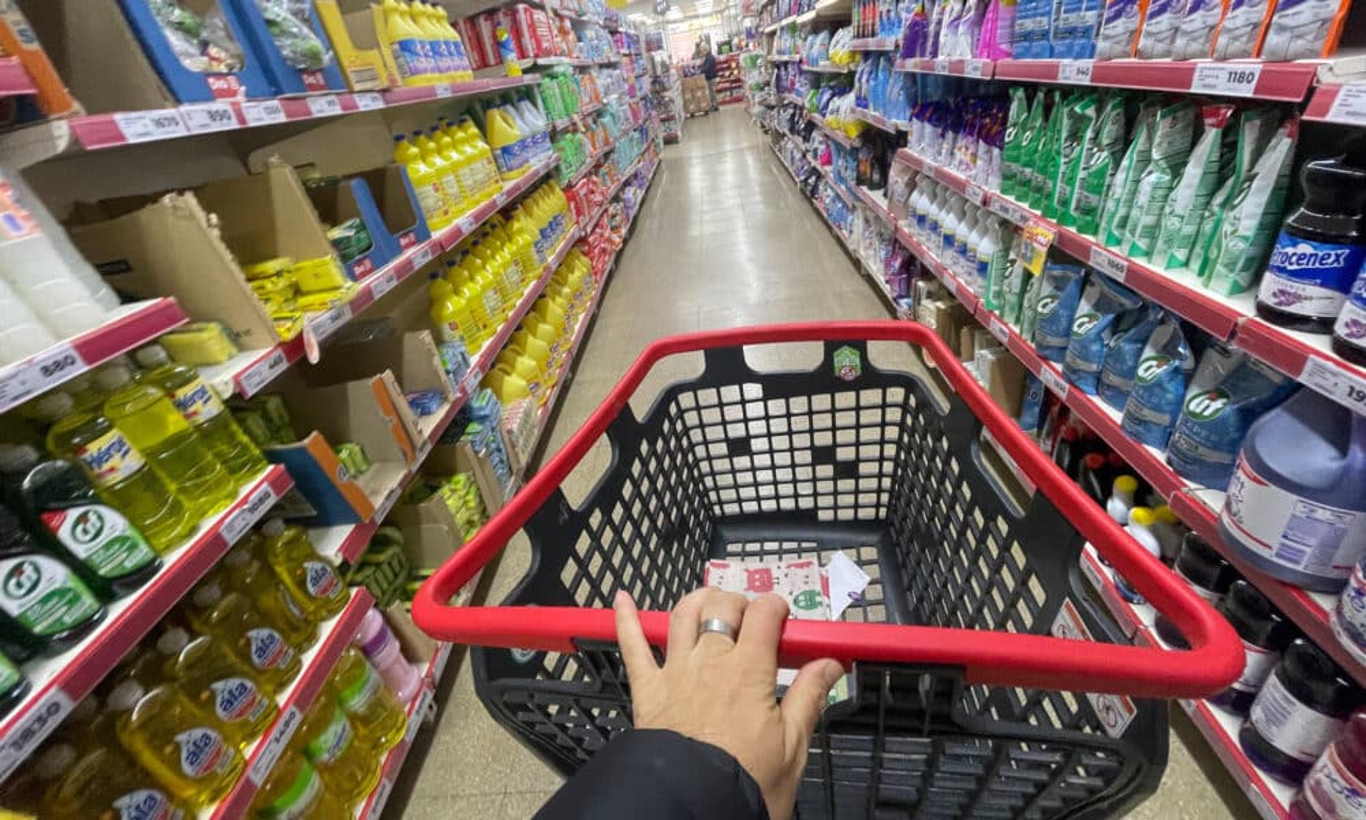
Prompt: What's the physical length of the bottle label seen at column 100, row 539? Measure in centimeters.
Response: Estimated 11.3 centimeters.

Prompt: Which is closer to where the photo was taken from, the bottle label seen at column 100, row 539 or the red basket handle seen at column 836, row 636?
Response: Pretty sure it's the red basket handle.

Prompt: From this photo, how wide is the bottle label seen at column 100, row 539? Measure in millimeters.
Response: Probably around 60 millimeters.

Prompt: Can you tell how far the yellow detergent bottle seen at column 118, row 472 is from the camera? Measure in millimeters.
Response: Roughly 722 millimeters from the viewpoint.

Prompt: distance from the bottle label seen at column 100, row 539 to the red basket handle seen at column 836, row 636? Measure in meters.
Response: Close to 0.702 meters.

